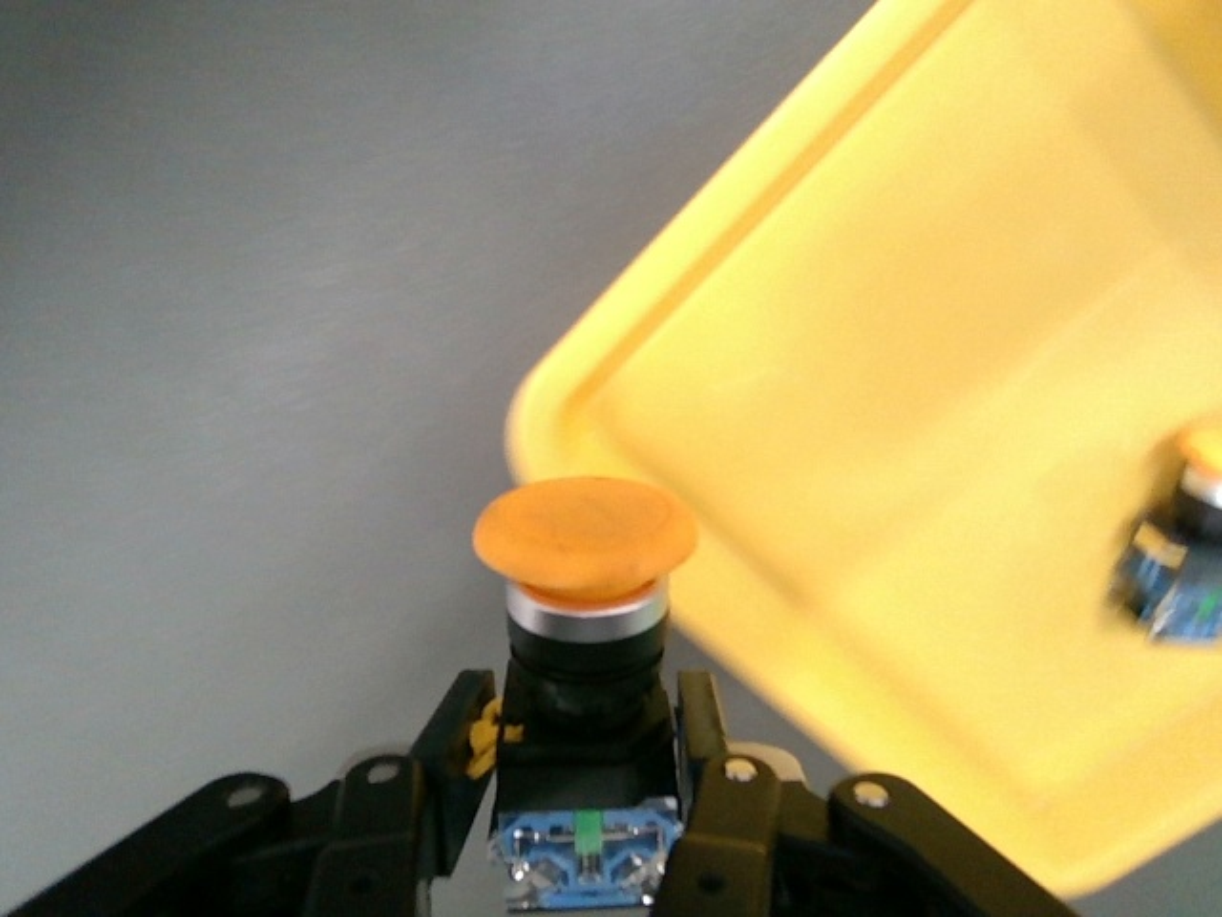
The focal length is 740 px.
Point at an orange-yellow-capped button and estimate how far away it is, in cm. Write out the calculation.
Location: (579, 539)
Edge pixels: (474, 543), (694, 543)
Span in the image = 694 - 474 = 220 px
Physical span ≈ 3.8 cm
Distance from the camera = focal length · physical span / span in the image = 740 · 3.8 / 220 = 12.8 cm
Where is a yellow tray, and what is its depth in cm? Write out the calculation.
Location: (909, 354)
Edge pixels: (510, 447), (1167, 447)
Span in the image = 1167 - 510 = 657 px
Physical span ≈ 24.6 cm
Distance from the camera = focal length · physical span / span in the image = 740 · 24.6 / 657 = 27.7 cm
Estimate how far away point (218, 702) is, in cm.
33.5
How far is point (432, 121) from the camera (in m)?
0.245
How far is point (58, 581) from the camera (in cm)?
31.4
